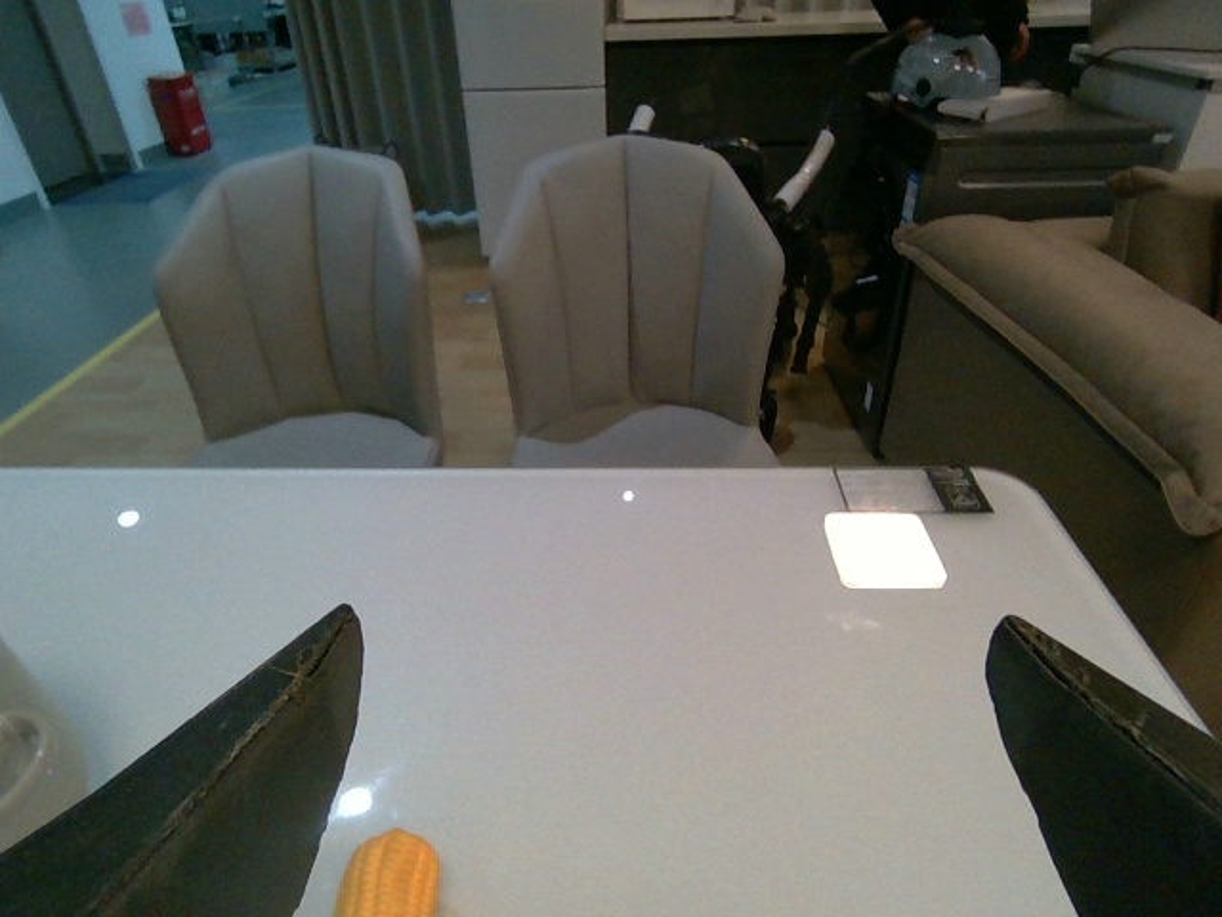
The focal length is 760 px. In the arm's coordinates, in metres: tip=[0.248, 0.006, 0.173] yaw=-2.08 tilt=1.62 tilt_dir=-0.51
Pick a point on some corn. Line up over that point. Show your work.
Corn: pixel (392, 877)
Going straight down, the gripper lands: below the image
Offset right in the image ≈ -0.121 m
Offset up in the image ≈ 0.153 m
Image right, in the arm's axes = (cos(yaw), sin(yaw)) = (cos(-2.08), sin(-2.08)) = (-0.487, -0.873)
Image up, in the arm's axes = (-sin(yaw), cos(yaw)) = (0.873, -0.487)
Move = offset right × image right + offset up × image up = -0.121 × (-0.487, -0.873) + 0.153 × (0.873, -0.487) = (0.192, 0.031) m
Target = tip + move = (0.248, 0.006) + (0.192, 0.031) = (0.440, 0.037) m
Length of the move = √(0.192² + 0.031²) = 0.194 m
Lined up before moving (within 0.02 m)? 0.194 ≥ 0.02, so no
